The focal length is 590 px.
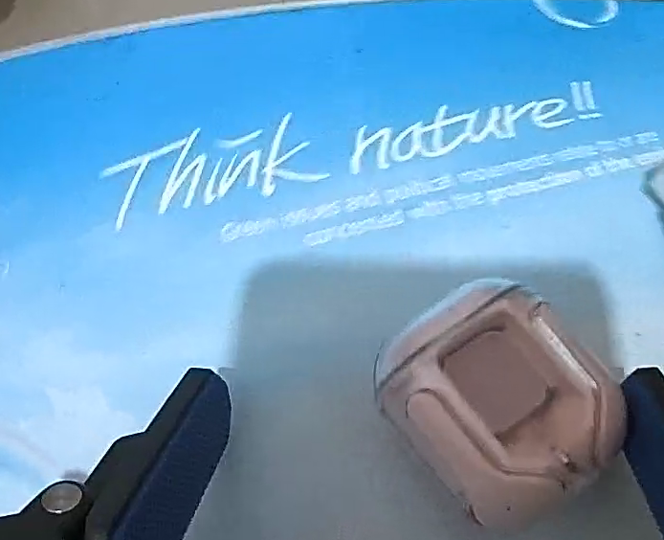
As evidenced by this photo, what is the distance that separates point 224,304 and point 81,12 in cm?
123.2

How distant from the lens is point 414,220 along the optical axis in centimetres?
15.3

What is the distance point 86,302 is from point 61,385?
0.077 ft

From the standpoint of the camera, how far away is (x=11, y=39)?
1099 mm

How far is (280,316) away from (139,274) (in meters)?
0.041

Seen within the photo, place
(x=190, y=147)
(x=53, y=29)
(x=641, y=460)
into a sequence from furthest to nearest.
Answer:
(x=53, y=29) > (x=190, y=147) > (x=641, y=460)

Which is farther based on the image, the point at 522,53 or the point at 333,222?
the point at 522,53

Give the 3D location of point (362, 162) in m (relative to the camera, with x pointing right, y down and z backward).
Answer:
(0.008, -0.030, -0.163)

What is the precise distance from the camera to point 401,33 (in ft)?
0.628

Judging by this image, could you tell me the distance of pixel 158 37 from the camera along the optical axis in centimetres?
20.1

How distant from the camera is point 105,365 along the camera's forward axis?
0.139 m

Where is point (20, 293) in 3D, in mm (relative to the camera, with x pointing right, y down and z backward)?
(-89, 8, -151)

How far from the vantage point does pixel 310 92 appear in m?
0.179

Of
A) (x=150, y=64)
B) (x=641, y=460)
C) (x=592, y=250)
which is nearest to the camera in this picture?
(x=641, y=460)

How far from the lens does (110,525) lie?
0.239 ft

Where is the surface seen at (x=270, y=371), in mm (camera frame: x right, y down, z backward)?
(-15, 23, -135)

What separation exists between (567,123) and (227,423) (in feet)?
0.427

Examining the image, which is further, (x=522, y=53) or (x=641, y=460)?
(x=522, y=53)

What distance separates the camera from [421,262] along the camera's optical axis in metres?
0.146

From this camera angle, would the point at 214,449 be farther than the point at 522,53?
No

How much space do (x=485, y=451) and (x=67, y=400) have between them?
100 mm

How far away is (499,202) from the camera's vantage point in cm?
15.3

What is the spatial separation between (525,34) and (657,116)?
56mm
